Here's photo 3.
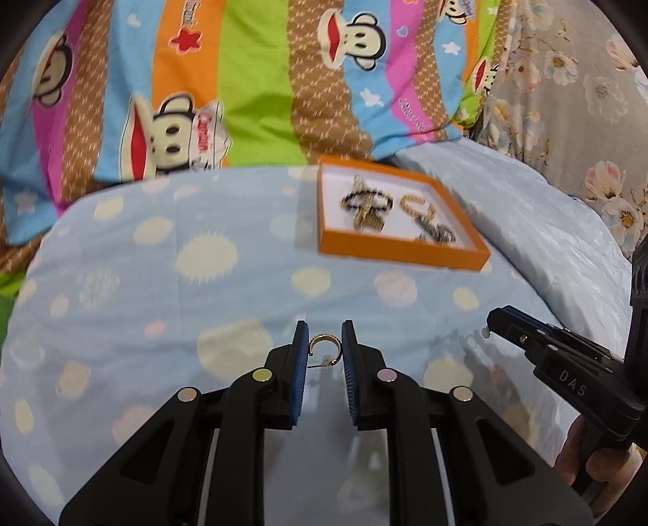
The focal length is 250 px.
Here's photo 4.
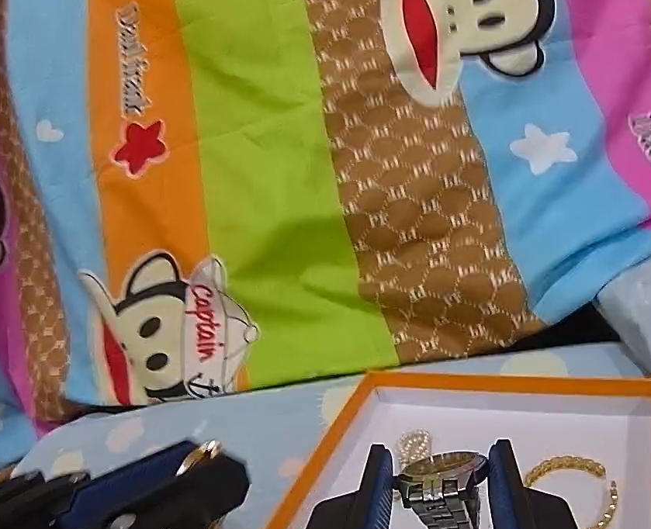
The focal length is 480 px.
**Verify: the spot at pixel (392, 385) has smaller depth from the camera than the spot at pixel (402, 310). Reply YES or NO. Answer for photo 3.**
YES

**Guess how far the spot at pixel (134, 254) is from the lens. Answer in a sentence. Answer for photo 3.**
It's 7.9 inches away.

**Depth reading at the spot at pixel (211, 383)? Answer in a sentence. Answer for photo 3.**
It's about 5.5 inches away.

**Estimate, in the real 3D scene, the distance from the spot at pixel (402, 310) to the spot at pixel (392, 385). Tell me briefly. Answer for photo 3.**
5.9 inches or so.

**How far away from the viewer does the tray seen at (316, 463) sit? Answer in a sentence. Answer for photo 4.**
It's roughly 11.3 inches from the lens.

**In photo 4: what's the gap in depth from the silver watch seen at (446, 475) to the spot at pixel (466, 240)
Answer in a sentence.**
The spot at pixel (466, 240) is 12.2 inches farther back.

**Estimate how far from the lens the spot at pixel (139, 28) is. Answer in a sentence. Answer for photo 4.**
Its depth is about 20.4 inches.

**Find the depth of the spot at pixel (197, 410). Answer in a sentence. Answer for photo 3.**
It's about 2.2 inches away.

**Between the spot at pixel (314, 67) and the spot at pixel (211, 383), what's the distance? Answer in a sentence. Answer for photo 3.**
They're about 23.2 inches apart.

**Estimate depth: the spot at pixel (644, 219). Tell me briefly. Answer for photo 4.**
Close to 14.4 inches.

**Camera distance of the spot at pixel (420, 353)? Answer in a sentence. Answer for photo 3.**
It's about 7.2 inches away.

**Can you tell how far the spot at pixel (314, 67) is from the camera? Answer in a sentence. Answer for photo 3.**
The depth is 16.8 inches.

